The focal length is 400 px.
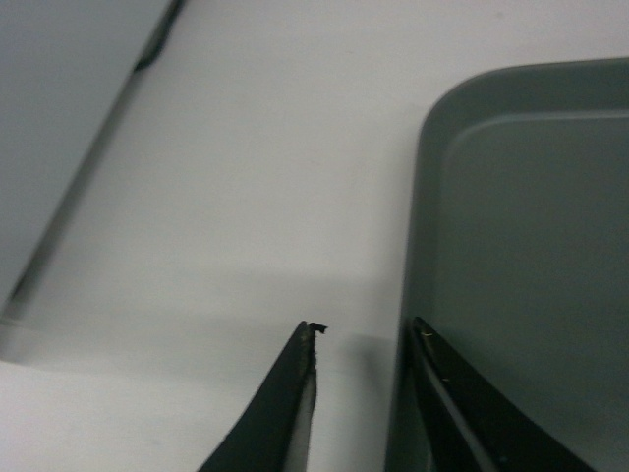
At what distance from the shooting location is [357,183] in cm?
15.1

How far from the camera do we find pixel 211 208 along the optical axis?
0.161 meters

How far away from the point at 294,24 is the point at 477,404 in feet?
0.696

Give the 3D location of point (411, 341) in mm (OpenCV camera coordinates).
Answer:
(20, 22, 88)

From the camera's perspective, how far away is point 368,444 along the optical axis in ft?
0.346

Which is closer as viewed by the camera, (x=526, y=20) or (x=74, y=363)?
(x=74, y=363)

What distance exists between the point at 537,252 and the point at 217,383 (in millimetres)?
104

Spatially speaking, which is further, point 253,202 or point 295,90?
point 295,90

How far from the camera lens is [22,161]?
14.9 cm

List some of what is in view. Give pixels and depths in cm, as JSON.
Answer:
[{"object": "tray", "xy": [531, 247], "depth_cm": 11.6}]

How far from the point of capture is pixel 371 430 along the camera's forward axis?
0.107m

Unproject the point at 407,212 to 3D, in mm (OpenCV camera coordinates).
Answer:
(30, -11, 139)

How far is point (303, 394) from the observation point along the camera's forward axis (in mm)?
75

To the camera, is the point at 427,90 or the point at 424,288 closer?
the point at 424,288

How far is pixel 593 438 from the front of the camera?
91 mm

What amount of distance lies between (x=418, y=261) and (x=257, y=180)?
77 millimetres

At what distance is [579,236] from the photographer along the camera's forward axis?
11.4 cm

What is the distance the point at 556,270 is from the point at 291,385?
0.083 metres
